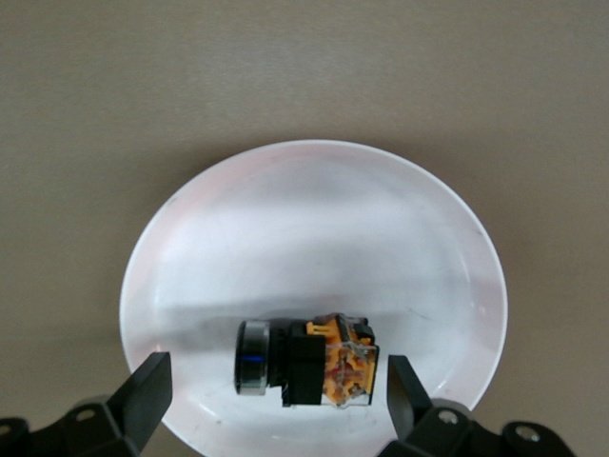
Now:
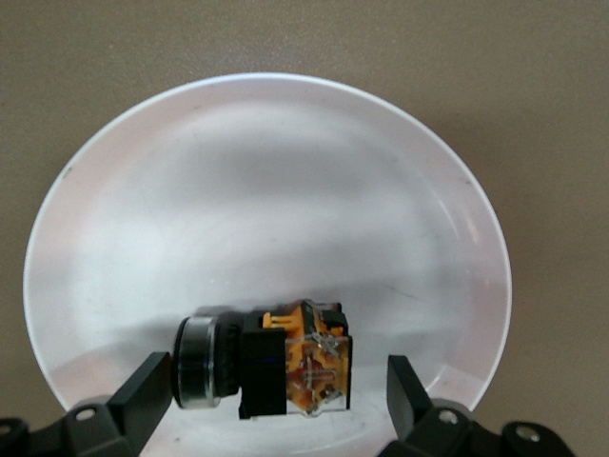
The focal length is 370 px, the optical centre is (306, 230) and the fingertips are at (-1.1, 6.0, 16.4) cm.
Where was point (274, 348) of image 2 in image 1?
[317, 351]
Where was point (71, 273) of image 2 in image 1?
[155, 277]
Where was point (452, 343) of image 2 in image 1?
[456, 357]
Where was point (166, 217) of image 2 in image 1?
[234, 239]
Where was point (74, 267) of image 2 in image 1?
[157, 272]
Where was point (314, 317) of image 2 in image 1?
[347, 328]
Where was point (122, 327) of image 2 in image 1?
[186, 322]
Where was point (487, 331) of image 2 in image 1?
[486, 350]
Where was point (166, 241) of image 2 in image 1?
[232, 258]
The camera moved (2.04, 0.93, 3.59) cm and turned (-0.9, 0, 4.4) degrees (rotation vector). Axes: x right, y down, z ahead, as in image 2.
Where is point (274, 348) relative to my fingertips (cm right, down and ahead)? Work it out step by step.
In image 1: (317, 351)
Lens distortion: small
Without the rotation = (317, 351) rotated by (0.9, 0, -4.4) degrees = (326, 343)
Disparity in x = 326 - 274 = 52 px
Pixels from centre = 326 - 306 = 20 px
Depth = (focal length * move right - pixels from centre * move ahead) / disparity = (370 * 2.04 - 20 * 3.59) / 52 = (754.8 - 71.8) / 52 = 683 / 52 = 13.1 cm
Right of the camera = (x - centre x) * depth / focal length = (274 - 306) * 13.1 / 370 = -1.1 cm
Down from the camera = (y - centre y) * depth / focal length = (348 - 230) * 13.1 / 370 = 4.2 cm
From the fingertips = (right, down, depth) - fingertips = (-1.1, 4.2, 13.1) - (-1.1, 6.0, 16.4) = (0.0, -1.8, -3.3) cm
Between the fingers? no
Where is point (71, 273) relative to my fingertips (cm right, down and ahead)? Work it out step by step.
In image 1: (155, 277)
Lens distortion: small
Without the rotation = (155, 277) rotated by (0.9, 0, -4.4) degrees = (159, 283)
Disparity in x = 159 - 71 = 88 px
Pixels from centre = 159 - 306 = -147 px
Depth = (focal length * move right - pixels from centre * move ahead) / disparity = (370 * 2.04 - (-147) * 3.59) / 88 = (754.8 - (-527.73)) / 88 = 1282.53 / 88 = 14.6 cm
Right of the camera = (x - centre x) * depth / focal length = (71 - 306) * 14.6 / 370 = -9.3 cm
Down from the camera = (y - centre y) * depth / focal length = (273 - 230) * 14.6 / 370 = 1.7 cm
From the fingertips = (right, down, depth) - fingertips = (-9.3, 1.7, 14.6) - (-1.1, 6.0, 16.4) = (-8.2, -4.3, -1.8) cm
Between the fingers? no
